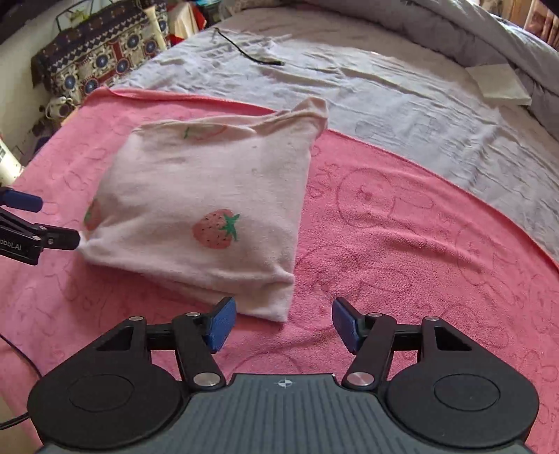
The folded pink garment seen at (209,195) has a depth from the camera of 8 inches.
In this photo, of the bed seen at (401,91) and pixel (306,102), the more distant one is the bed seen at (401,91).
The depth gap between pixel (302,178) and the farther pixel (328,31) is 10 inches.
In the depth comparison of pixel (413,63) and pixel (162,240), the closer one is pixel (162,240).
Relative to the camera, pixel (390,72) sits at a depth of 15 inches.
A string stretched from pixel (306,102) to pixel (367,61) would measure 12 inches.
